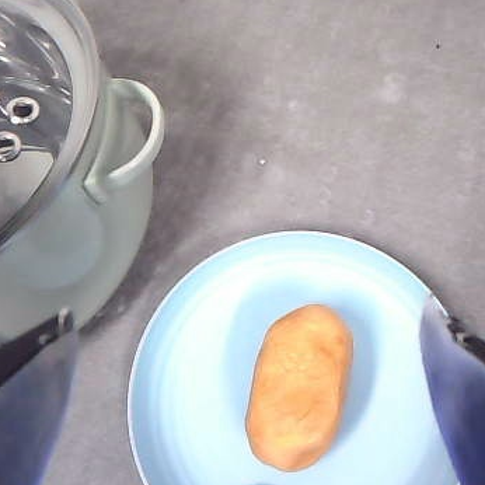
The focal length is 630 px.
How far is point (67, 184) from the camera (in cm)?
33.2
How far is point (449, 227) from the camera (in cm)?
42.5
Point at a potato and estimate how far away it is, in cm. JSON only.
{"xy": [302, 369], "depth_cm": 33.8}
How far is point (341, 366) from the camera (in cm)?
34.3
